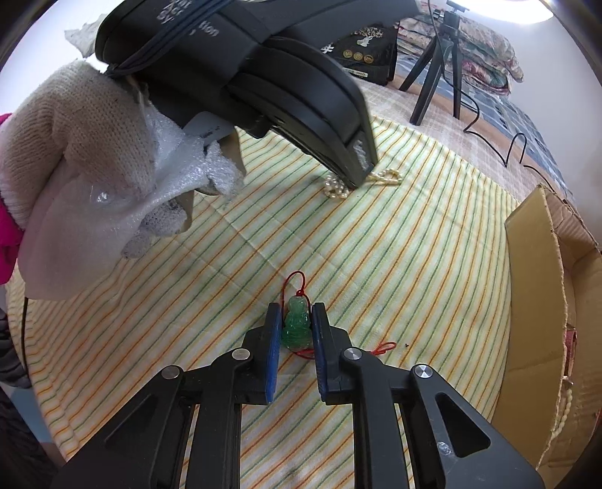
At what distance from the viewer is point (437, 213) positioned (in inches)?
6.42

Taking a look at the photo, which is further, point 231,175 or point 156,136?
point 231,175

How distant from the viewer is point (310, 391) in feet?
0.346

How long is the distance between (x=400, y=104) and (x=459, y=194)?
19.0 cm

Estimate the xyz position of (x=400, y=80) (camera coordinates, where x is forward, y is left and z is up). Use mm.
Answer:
(341, -210, 344)

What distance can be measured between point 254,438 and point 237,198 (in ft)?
0.516

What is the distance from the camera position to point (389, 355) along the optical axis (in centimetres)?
11.3

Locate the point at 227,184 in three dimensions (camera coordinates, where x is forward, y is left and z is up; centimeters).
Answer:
(8.7, 2.7, 2.6)

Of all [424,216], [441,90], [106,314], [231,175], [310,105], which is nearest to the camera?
[310,105]

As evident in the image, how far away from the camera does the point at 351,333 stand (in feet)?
0.394

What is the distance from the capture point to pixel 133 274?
13.5 centimetres

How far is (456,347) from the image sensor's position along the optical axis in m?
0.112

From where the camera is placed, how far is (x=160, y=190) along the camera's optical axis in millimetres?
68

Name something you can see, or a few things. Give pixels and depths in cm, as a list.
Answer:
- green pendant [296, 326]: 11.2 cm

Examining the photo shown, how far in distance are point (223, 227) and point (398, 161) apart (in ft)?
0.538

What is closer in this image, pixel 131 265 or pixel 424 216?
pixel 131 265

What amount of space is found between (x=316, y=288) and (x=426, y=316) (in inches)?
2.82

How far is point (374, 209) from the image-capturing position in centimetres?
16.1
